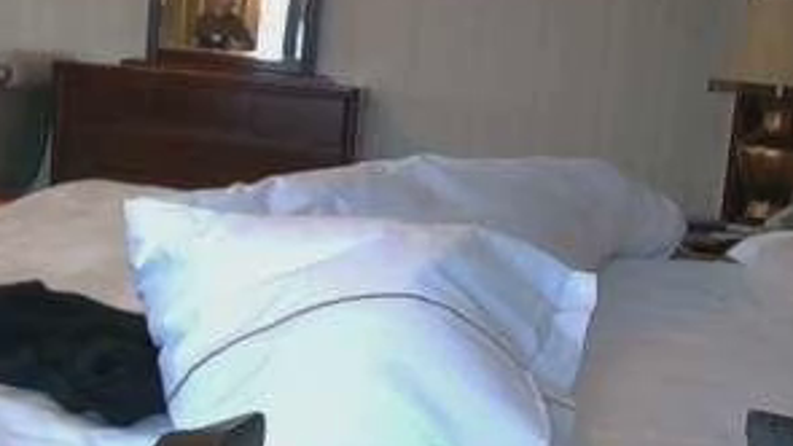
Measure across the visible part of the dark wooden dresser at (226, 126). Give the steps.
Actual span ≈ 107.3 cm
Edge pixels: (58, 123), (357, 130)
Apparent span = √((357 - 58)² + (130 - 123)²) = 299 px
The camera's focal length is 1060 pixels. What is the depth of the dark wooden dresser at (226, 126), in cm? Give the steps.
Distance = focal length · actual span / apparent span = 1060 · 107.3 / 299 = 380.4 cm
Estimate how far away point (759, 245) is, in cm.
243.7
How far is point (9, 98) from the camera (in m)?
3.64
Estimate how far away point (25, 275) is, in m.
1.55
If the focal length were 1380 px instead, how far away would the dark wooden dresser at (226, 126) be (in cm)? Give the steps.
Distance = focal length · actual span / apparent span = 1380 · 107.3 / 299 = 495.2 cm
